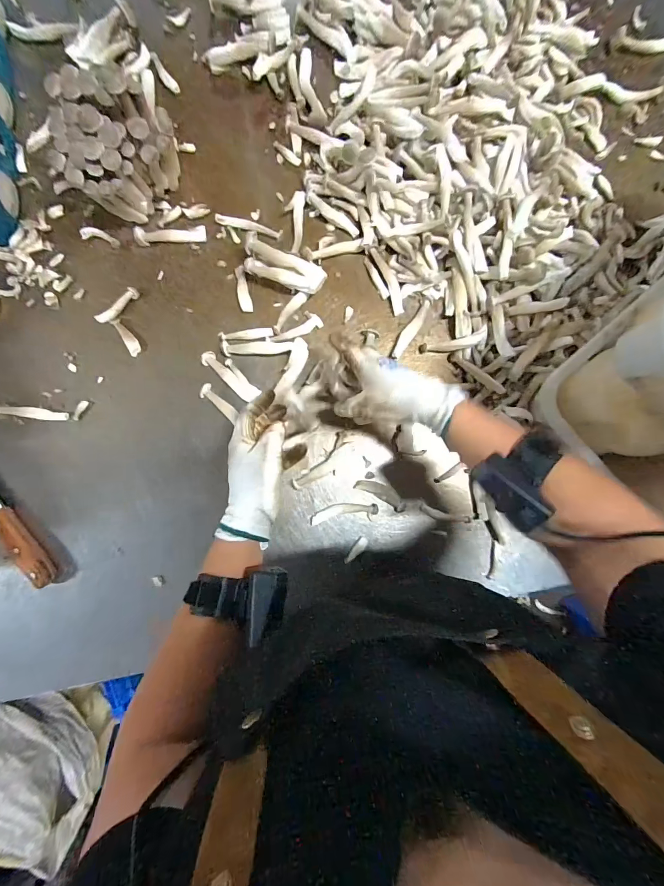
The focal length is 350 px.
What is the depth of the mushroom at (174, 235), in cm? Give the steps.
Opposite edges: (134, 236), (206, 235)
Actual size ≈ 10.8 cm
Size in pixels = √((206 − 134)² + (236 − 235)²) = 72 px
Distance = focal length × actual size ÷ size in pixels = 350 × 10.8 ÷ 72 = 52.5 cm
